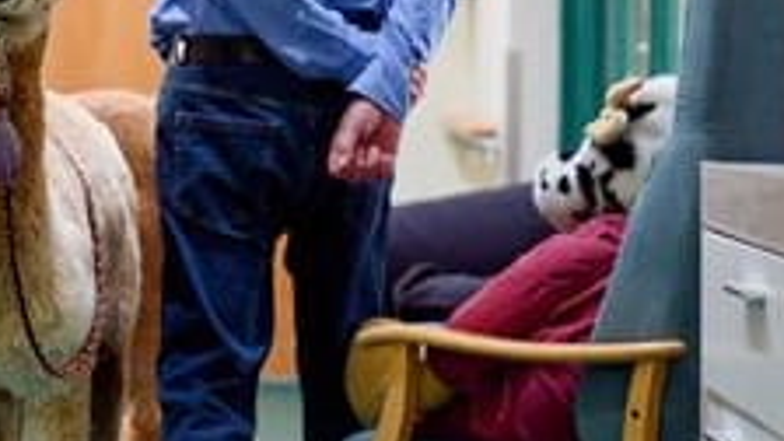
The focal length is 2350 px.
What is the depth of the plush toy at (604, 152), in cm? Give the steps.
Opposite edges: (676, 76), (547, 221)
Real span ≈ 30.7 cm
Apparent span = √((676 - 547)² + (221 - 76)²) = 194 px
Depth = focal length × real span / apparent span = 2350 × 30.7 / 194 = 371.9 cm
